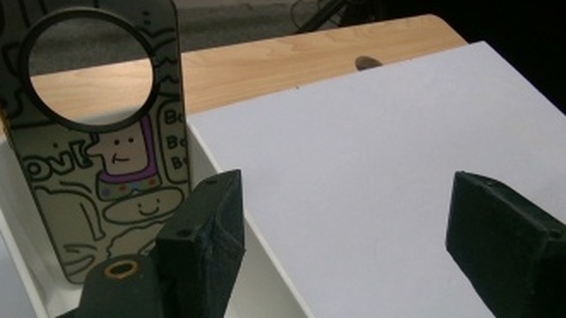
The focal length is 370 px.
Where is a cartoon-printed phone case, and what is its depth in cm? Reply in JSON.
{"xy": [106, 171], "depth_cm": 19.4}
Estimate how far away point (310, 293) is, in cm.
28.4
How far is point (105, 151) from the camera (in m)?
0.19
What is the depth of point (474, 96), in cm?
51.1
